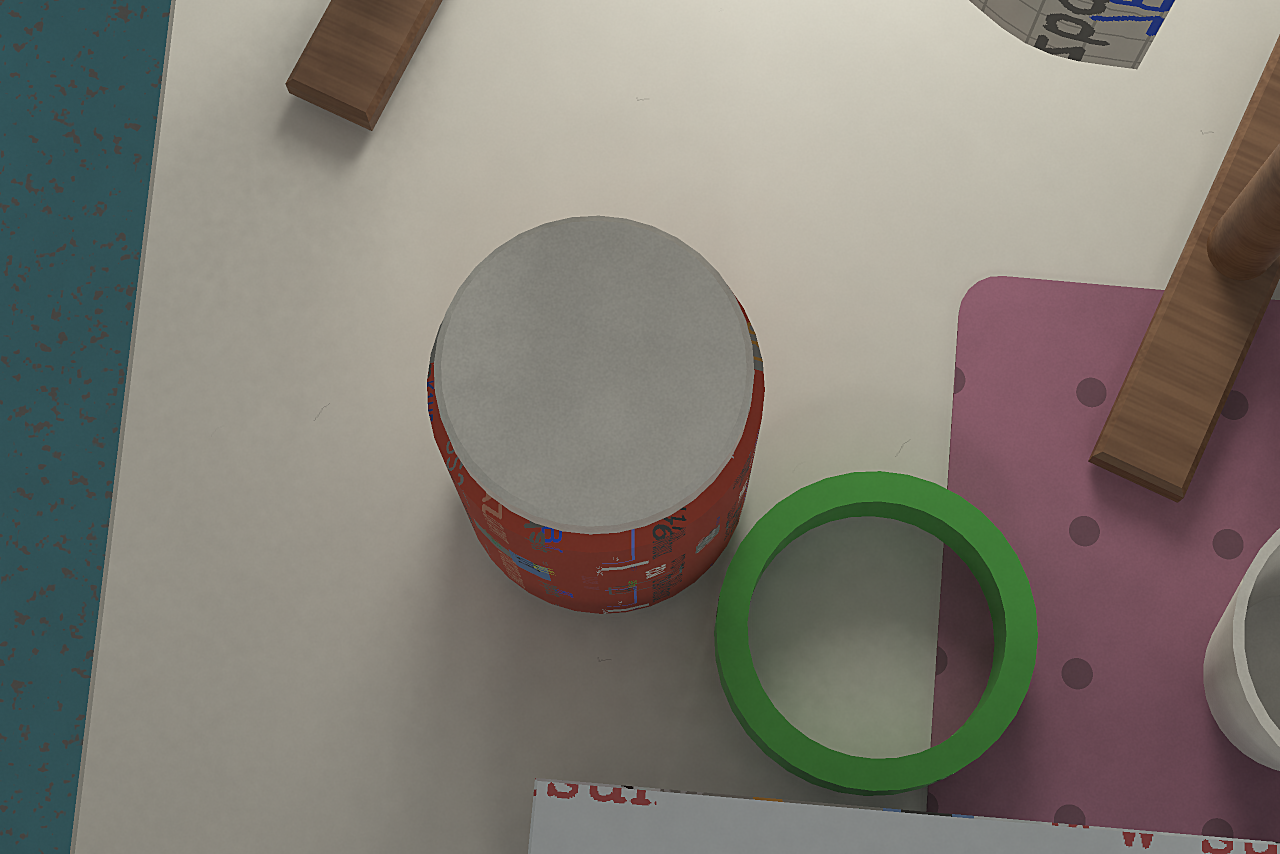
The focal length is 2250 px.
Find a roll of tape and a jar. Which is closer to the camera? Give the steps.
Roll of tape: at (952, 531), depth ≈ 67.2 cm
Jar: at (598, 411), depth ≈ 56.3 cm
Comparison: 56.3 < 67.2
Closer to the camera: jar
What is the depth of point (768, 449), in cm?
70.1
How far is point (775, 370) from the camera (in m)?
0.706
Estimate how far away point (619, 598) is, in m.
0.655
